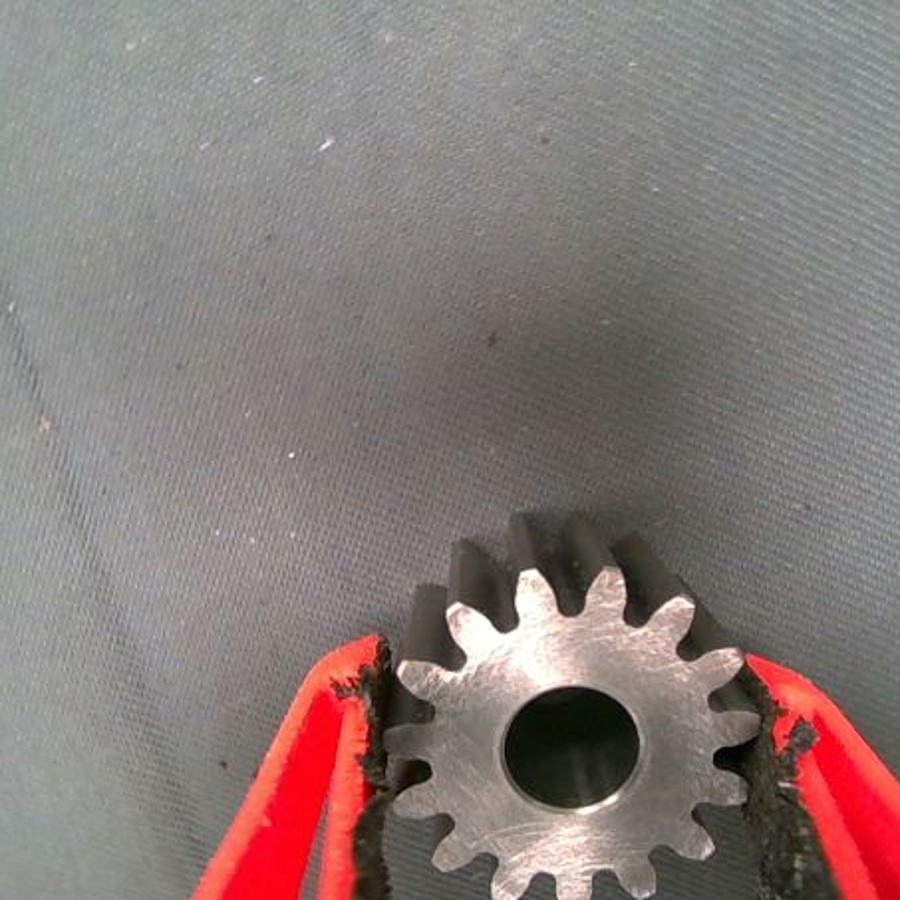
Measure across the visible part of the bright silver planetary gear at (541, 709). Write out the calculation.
True span ~ 3.6 cm
Opposite edges: (404, 686), (737, 744)
Span in pixels = sqrt((737 - 404)**2 + (744 - 686)**2) = 338 px
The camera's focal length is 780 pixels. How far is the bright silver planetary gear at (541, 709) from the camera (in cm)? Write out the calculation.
Depth = focal length * true span / span in pixels = 780 * 3.6 / 338 = 8.3 cm
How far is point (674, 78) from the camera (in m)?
0.092
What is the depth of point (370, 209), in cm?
9.4
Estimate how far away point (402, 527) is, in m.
0.102
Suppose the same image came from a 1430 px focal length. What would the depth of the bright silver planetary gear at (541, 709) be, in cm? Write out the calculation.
Depth = focal length * true span / span in pixels = 1430 * 3.6 / 338 = 15.2 cm
